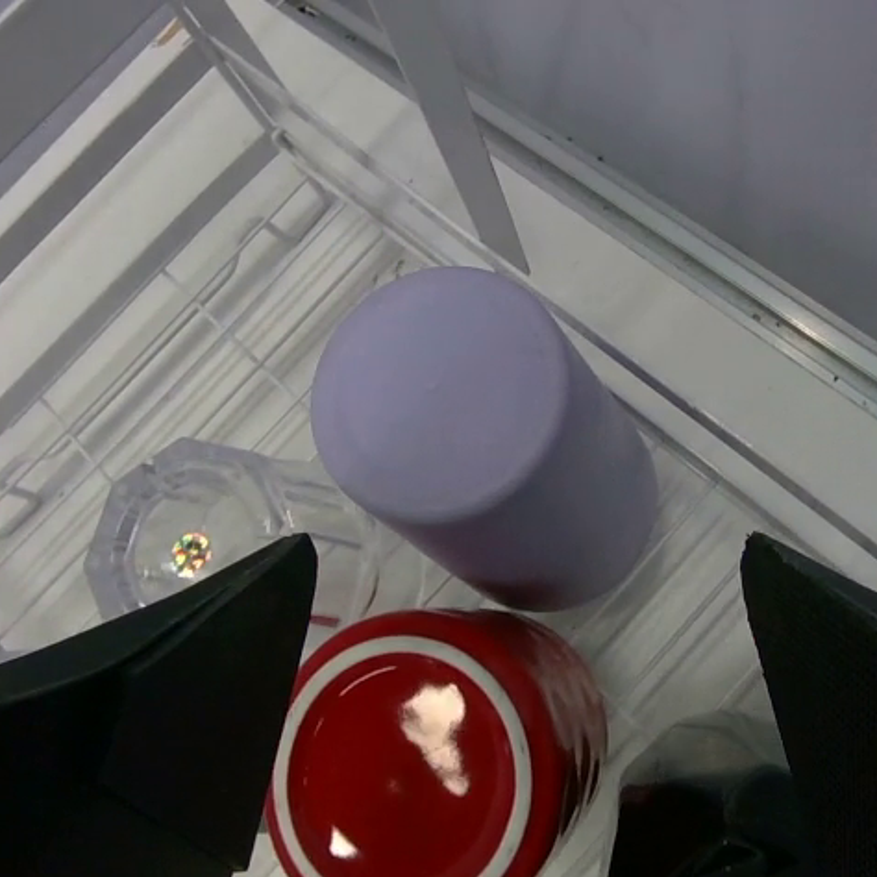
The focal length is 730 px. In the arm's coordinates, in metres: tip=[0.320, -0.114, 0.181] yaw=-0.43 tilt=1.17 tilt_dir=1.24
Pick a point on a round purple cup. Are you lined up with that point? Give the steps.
Round purple cup: at (480, 435)
Spot straight below the gripper: (580, 582)
Gap right in the image ≈ -0.009 m
Gap up in the image ≈ 0.022 m
Image right, in the arm's axes = (cos(yaw), sin(yaw)) = (cos(-0.43), sin(-0.43)) = (0.909, -0.417)
Image up, in the arm's axes = (-sin(yaw), cos(yaw)) = (0.417, 0.909)
Move = gap right × image right + gap up × image up = -0.009 × (0.909, -0.417) + 0.022 × (0.417, 0.909) = (0.001, 0.024) m
Goal = tip + move = (0.320, -0.114) + (0.001, 0.024) = (0.321, -0.090) m
Distance to move = √(0.001² + 0.024²) = 0.024 m
Lined up (within 0.02 m)? 0.024 ≥ 0.02, so no
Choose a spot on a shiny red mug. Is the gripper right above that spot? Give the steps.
Shiny red mug: at (433, 768)
Spot straight below the gripper: (580, 582)
Gap right in the image ≈ -0.033 m
Gap up in the image ≈ -0.049 m
Image right, in the arm's axes = (cos(yaw), sin(yaw)) = (cos(-0.43), sin(-0.43)) = (0.909, -0.417)
Image up, in the arm's axes = (-sin(yaw), cos(yaw)) = (0.417, 0.909)
Move = gap right × image right + gap up × image up = -0.033 × (0.909, -0.417) + (-0.049) × (0.417, 0.909) = (-0.050, -0.031) m
Goal = tip + move = (0.320, -0.114) + (-0.050, -0.031) = (0.270, -0.145) m
Distance to move = √((-0.050)² + (-0.031)²) = 0.059 m
Lined up (within 0.02 m)? 0.059 ≥ 0.02, so no
